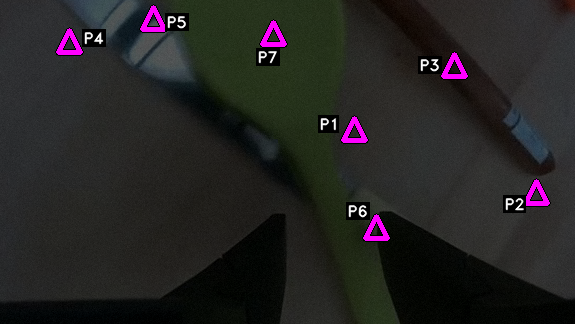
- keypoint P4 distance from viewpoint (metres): 0.083
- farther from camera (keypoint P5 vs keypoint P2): keypoint P2
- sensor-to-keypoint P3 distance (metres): 0.122
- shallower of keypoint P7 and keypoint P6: keypoint P7
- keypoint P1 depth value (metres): 0.115
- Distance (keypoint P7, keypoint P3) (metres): 0.071
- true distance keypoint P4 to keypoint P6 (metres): 0.102
